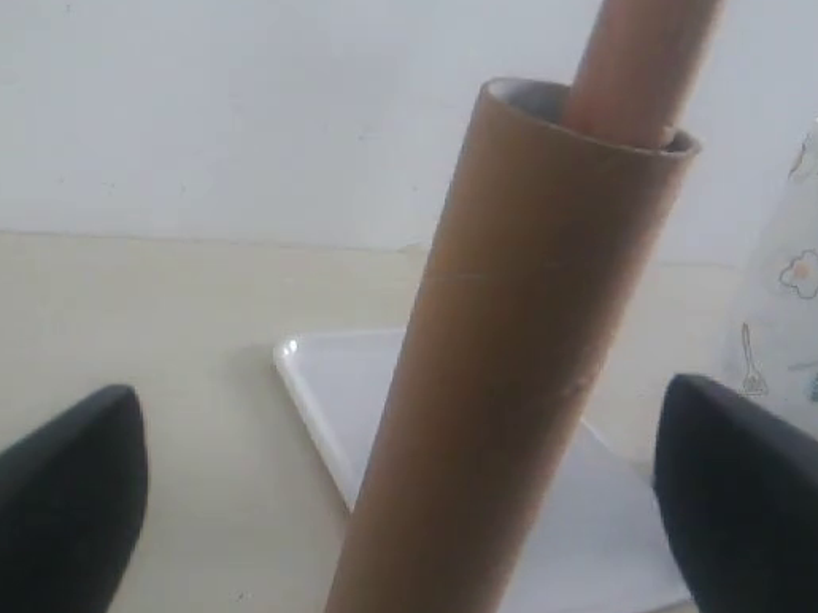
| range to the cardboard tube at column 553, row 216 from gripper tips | 66 mm |
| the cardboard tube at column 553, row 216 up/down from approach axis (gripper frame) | up 24 mm |
